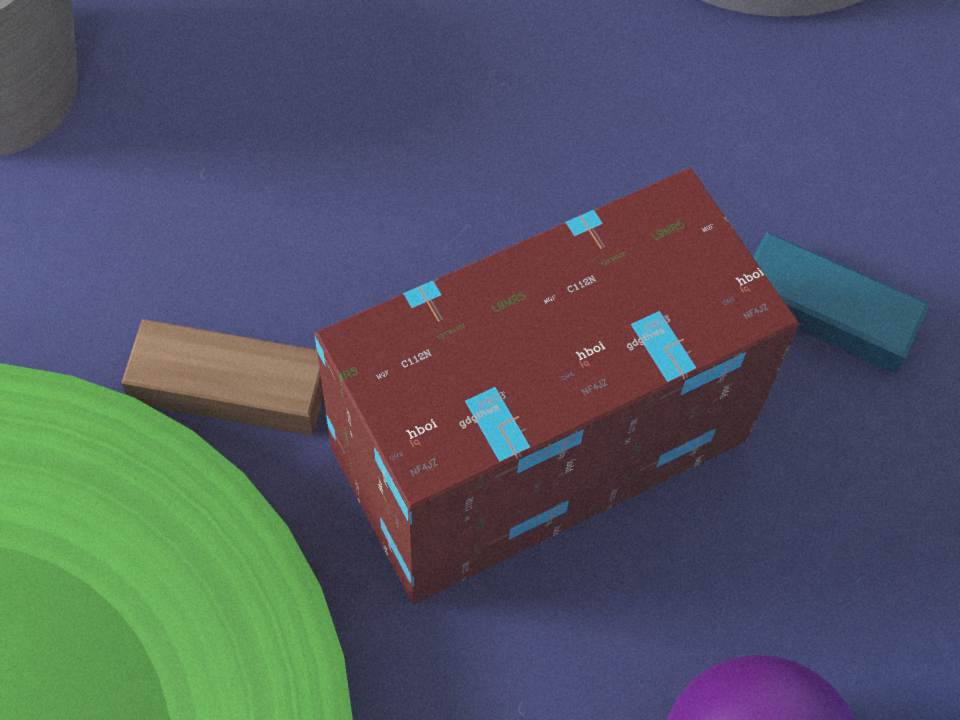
Depth of the box at x=551, y=380 from the viewer (centimetres)?
=> 42.8
Depth of the block at x=842, y=303 from the viewer (centimetres)?
=> 52.1
Depth of the point at x=752, y=247 from the viewer (centimetres)?
=> 54.7
Depth of the point at x=148, y=661 from the viewer (centimetres)?
=> 47.0
